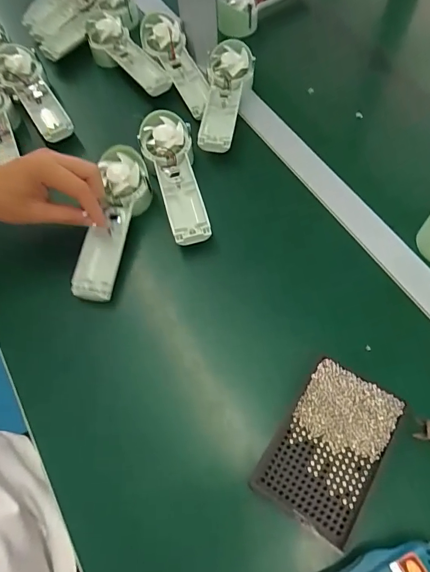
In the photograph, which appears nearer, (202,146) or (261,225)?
(202,146)

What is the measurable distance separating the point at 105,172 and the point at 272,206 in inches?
9.50

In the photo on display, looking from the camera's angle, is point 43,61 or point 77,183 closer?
point 77,183

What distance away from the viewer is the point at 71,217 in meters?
0.415

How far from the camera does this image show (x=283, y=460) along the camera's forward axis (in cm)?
34.5

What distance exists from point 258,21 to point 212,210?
32.1cm

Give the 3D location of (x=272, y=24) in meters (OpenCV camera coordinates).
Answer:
(0.093, -0.422, 0.633)

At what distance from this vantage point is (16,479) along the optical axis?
45.8cm

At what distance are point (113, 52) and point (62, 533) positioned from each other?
0.662m

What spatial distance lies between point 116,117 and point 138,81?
0.556 ft

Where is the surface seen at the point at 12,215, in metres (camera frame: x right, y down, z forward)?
(-0.207, -0.072, 0.403)

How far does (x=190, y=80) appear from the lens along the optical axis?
573 mm

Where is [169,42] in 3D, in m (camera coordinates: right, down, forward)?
(-0.062, -0.332, 0.535)

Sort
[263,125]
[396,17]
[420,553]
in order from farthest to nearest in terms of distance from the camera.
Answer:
[396,17] > [263,125] > [420,553]

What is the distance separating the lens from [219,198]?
59.2cm

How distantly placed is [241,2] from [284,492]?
2.183 ft

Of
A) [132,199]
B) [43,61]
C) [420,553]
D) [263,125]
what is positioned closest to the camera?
[420,553]

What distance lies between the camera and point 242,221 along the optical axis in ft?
1.999

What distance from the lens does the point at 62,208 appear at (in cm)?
41.0

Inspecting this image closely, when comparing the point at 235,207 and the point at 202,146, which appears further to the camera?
the point at 235,207

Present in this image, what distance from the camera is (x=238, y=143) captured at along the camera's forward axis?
543 millimetres

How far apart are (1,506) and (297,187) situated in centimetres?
51.3

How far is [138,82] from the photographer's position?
24.10 inches
